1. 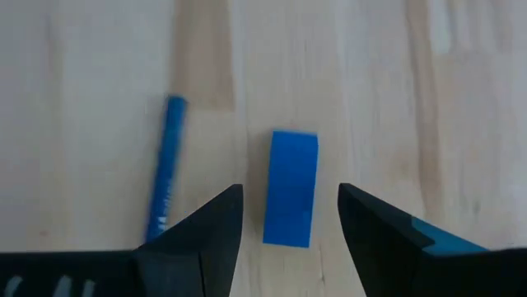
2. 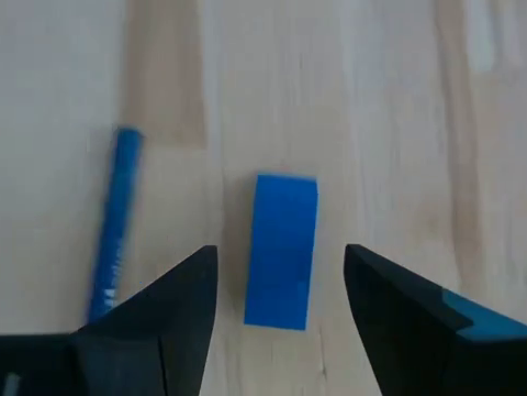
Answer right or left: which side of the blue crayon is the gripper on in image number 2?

right

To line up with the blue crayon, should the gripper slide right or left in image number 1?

left

